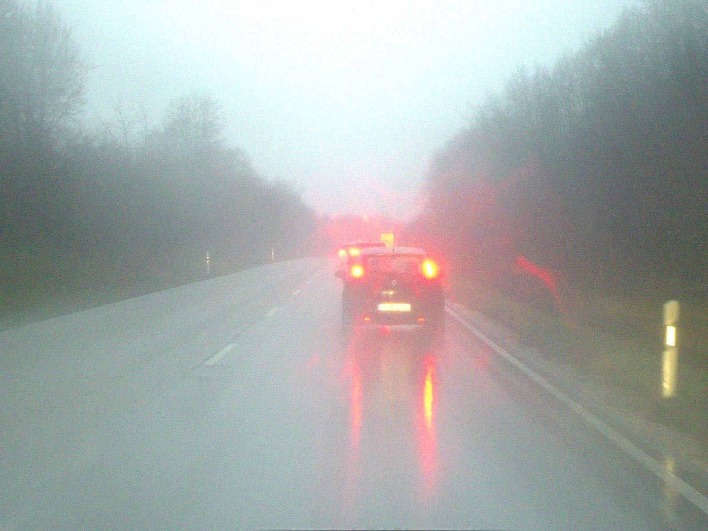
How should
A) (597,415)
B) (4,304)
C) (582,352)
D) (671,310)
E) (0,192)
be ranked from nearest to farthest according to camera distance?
(597,415)
(671,310)
(582,352)
(4,304)
(0,192)

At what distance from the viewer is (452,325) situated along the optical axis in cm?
2347

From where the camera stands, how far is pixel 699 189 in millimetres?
30928

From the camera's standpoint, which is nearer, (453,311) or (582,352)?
(582,352)

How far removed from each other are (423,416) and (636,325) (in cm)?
948

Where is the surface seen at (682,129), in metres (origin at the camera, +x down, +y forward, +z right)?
(-2.79, 31.21, 6.78)

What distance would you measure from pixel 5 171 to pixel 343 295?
2430cm

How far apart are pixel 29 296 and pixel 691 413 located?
27056mm

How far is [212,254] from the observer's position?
212ft

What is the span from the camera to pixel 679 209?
31.1 m

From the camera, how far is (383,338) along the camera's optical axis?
23566 mm

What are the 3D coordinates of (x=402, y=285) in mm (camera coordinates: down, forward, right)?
(309, 23531, 762)

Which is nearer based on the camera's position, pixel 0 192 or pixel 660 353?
pixel 660 353

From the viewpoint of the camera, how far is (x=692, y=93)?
30.1m

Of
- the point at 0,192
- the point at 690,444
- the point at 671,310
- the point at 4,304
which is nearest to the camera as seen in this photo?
the point at 690,444

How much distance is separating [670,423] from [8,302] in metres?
24.9

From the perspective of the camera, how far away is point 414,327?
2343 centimetres

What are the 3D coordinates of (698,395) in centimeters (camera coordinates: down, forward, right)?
(126, 1469, 335)

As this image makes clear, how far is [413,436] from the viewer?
2331 centimetres

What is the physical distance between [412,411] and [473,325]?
162 centimetres

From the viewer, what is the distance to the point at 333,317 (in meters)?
23.4

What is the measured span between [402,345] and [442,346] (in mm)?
623

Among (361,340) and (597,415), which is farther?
(361,340)
